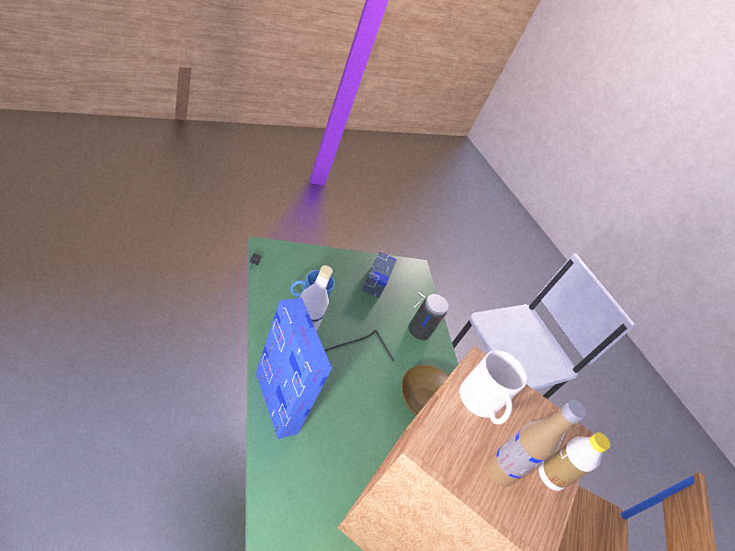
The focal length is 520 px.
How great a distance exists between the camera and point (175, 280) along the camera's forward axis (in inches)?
103.11

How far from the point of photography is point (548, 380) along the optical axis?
235.6 cm

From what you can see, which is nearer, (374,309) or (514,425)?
(514,425)

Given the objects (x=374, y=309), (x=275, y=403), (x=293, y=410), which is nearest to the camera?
(x=293, y=410)

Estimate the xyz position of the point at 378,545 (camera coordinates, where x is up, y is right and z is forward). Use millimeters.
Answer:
(-573, 24, 1098)

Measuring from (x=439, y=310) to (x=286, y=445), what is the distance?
1.913ft

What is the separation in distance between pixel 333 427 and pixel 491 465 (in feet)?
1.70

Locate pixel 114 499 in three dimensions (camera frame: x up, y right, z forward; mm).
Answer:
(-815, -922, 1883)

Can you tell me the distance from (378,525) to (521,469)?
0.36 metres

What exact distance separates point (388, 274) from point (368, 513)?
786 millimetres

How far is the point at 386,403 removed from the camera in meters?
1.43

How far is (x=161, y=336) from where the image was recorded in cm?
238.2

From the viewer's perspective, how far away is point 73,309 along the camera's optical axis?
2.33 m

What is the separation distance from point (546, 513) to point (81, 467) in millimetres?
1729

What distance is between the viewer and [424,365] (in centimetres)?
150.3

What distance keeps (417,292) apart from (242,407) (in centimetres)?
103.1

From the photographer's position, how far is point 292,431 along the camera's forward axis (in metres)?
1.25

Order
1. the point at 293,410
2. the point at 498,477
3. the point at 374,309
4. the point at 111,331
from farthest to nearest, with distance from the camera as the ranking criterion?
the point at 111,331 > the point at 374,309 > the point at 293,410 > the point at 498,477

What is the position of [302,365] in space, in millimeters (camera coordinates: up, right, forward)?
(-187, -134, 1071)

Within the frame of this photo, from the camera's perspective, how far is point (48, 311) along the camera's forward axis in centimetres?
228.2

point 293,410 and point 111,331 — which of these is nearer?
point 293,410

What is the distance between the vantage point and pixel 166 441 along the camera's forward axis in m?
2.08

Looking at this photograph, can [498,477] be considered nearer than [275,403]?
Yes
